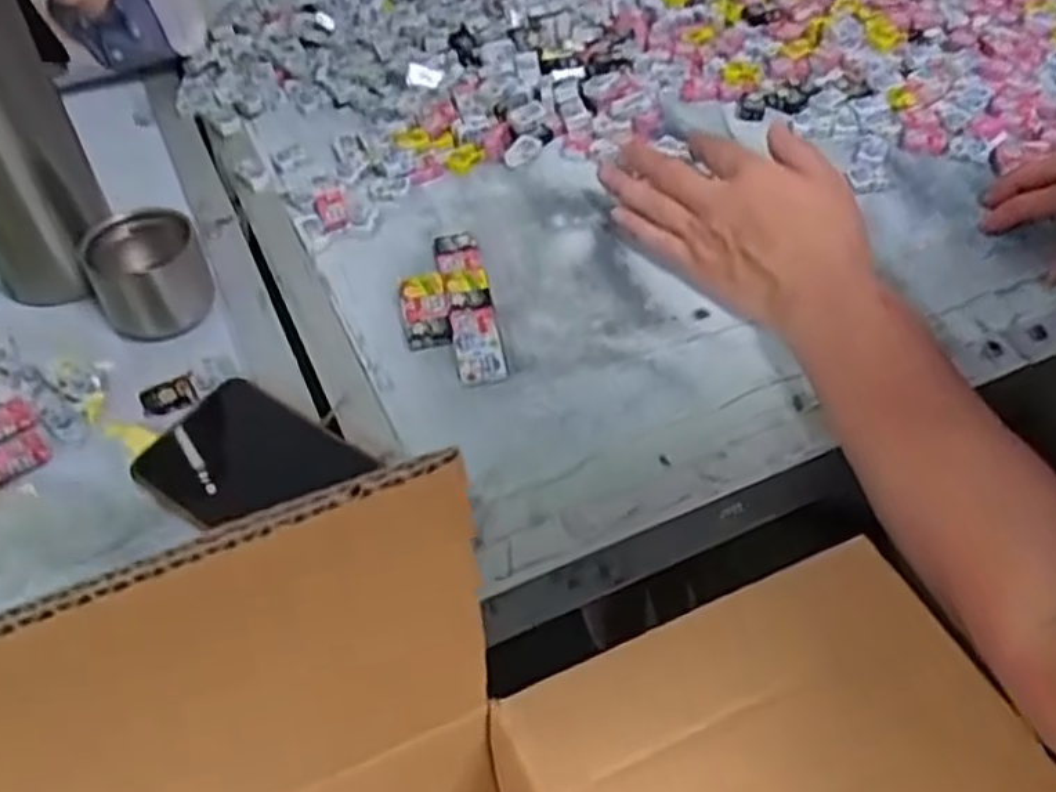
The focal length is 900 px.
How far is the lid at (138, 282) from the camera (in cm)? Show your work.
Opposite edges: (125, 213), (172, 338)
Actual size ≈ 7.7 cm
Apparent size = √((172 − 125)² + (338 − 213)²) = 134 px
Depth = focal length × actual size ÷ apparent size = 900 × 7.7 ÷ 134 = 51.7 cm
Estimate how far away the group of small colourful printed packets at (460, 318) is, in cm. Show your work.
Opposite edges: (437, 236), (472, 386)
Actual size ≈ 9.0 cm
Apparent size = √((472 − 437)² + (386 − 236)²) = 154 px
Depth = focal length × actual size ÷ apparent size = 900 × 9.0 ÷ 154 = 52.6 cm
